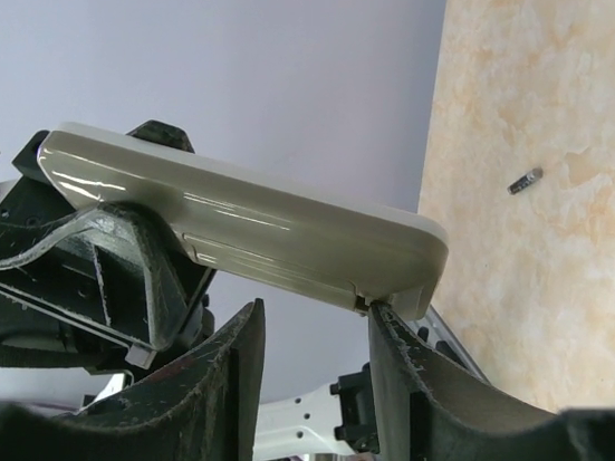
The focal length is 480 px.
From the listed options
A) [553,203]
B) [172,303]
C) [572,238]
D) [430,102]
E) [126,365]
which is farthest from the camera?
[430,102]

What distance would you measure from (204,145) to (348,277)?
599 mm

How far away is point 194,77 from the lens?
0.669 metres

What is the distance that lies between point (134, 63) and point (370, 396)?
0.517 meters

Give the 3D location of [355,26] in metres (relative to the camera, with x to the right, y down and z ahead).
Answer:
(0.067, -0.283, 0.672)

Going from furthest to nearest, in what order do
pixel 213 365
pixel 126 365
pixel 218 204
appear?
pixel 126 365, pixel 218 204, pixel 213 365

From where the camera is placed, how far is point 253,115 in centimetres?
69.5

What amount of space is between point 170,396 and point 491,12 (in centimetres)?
54.7

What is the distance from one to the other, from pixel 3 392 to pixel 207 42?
639 mm

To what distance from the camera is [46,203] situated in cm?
22.6

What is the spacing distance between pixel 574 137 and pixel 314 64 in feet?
1.313

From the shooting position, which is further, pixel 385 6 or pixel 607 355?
pixel 385 6

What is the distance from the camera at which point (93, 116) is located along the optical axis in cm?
66.9

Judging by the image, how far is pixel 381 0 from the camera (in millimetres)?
665

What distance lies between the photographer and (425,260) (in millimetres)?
126

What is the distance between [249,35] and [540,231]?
18.00 inches

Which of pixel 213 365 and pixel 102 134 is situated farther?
pixel 102 134

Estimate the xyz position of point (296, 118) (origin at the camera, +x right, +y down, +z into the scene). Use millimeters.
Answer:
(-15, -161, 704)

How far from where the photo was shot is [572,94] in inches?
14.94

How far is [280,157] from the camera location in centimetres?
72.0

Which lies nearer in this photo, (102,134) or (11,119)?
(102,134)

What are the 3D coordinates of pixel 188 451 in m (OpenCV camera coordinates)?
(-0.015, 0.029, 0.062)

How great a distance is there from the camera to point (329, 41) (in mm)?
674
